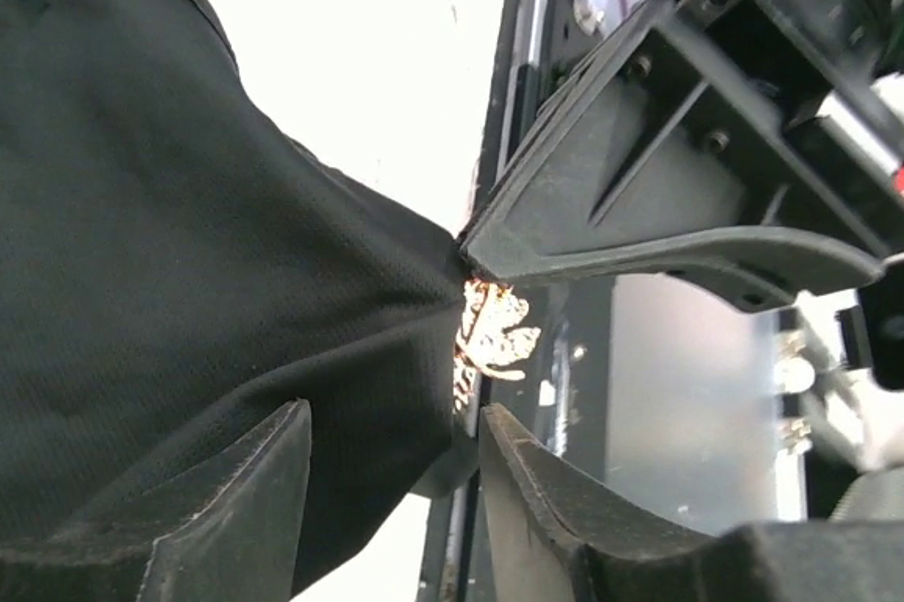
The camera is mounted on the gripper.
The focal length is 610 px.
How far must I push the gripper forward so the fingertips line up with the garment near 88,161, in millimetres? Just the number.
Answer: 97
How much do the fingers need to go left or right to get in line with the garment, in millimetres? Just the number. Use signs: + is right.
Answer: -106
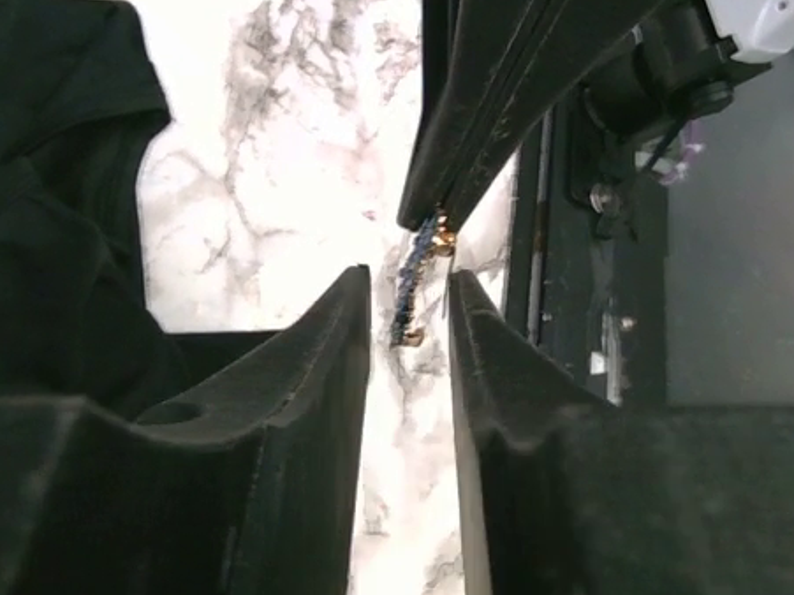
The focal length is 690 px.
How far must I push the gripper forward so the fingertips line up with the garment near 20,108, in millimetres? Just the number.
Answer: 165
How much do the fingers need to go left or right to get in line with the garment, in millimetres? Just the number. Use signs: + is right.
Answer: -196
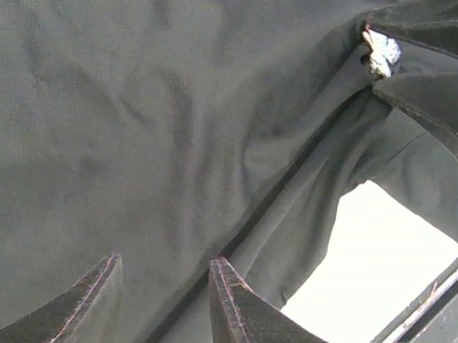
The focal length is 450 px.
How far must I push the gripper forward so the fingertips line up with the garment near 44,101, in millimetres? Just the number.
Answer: 87
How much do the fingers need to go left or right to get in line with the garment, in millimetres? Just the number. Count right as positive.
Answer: -57
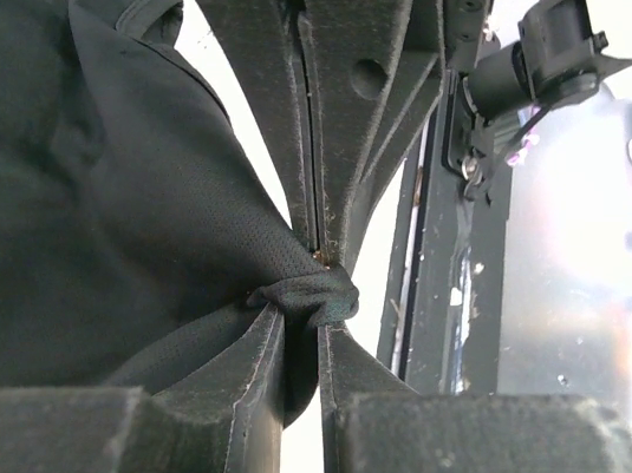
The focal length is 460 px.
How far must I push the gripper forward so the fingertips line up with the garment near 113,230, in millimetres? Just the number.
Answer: 69
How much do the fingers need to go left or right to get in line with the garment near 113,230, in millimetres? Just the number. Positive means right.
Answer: -94
